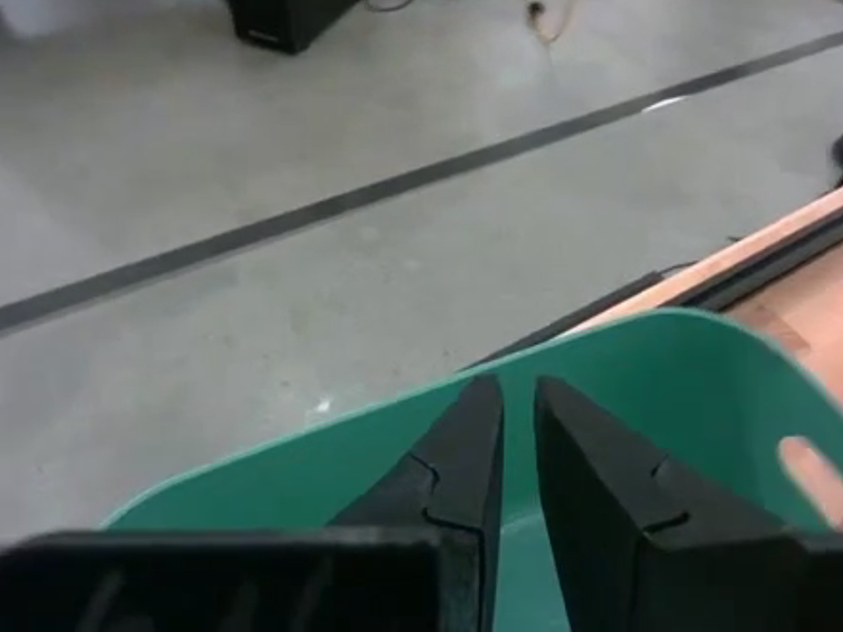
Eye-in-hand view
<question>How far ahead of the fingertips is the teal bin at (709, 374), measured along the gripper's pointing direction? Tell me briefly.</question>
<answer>5.7 inches or so.</answer>
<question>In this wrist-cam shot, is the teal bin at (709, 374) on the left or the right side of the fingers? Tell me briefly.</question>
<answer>Right, as far as I can tell.</answer>
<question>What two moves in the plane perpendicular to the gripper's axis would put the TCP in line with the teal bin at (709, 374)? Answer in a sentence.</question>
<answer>Move the gripper 3.8 inches to the right and 2.7 inches down.</answer>
